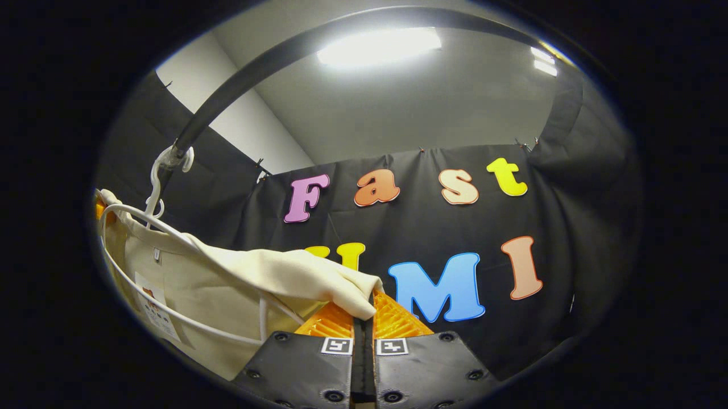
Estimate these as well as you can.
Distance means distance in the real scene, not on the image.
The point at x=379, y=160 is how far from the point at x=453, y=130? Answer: 1.50 meters
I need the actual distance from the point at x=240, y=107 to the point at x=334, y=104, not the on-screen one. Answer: 1.13 meters
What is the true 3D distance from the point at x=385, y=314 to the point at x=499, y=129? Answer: 2.53 meters
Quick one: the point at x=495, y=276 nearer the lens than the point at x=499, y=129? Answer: Yes
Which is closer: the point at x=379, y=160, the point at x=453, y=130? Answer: The point at x=379, y=160
